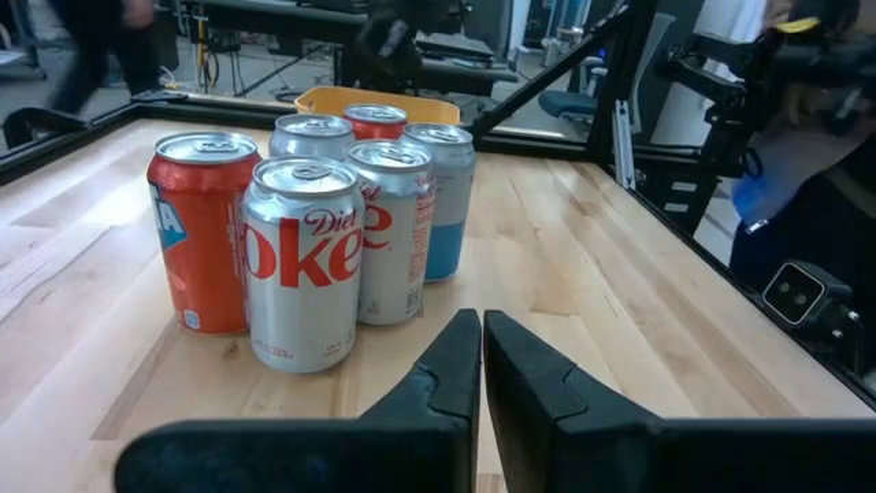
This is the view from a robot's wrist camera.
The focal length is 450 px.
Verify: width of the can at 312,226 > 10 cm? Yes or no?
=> No
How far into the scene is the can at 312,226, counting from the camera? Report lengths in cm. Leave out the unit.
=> 21.7
